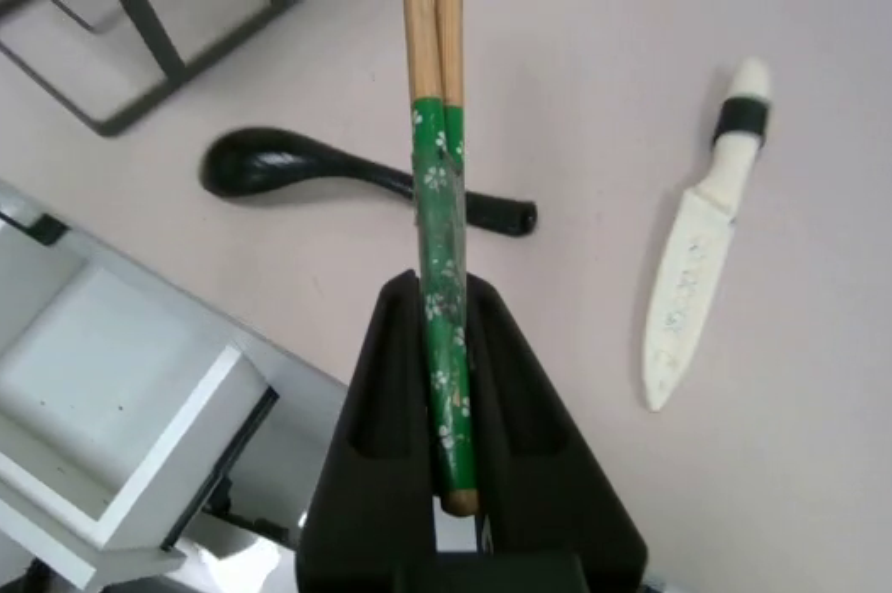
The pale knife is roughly 3 cm across.
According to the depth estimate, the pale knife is 26 cm from the camera.
